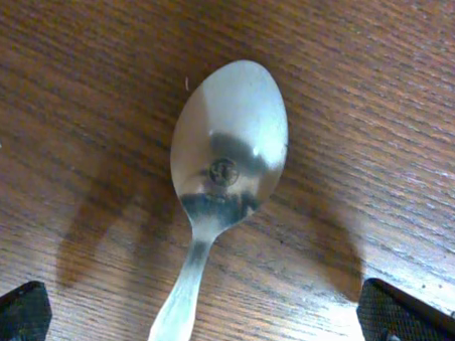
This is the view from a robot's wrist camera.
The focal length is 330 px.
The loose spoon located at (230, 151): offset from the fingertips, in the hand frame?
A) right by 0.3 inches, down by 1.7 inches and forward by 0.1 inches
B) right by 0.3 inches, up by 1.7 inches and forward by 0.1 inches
B
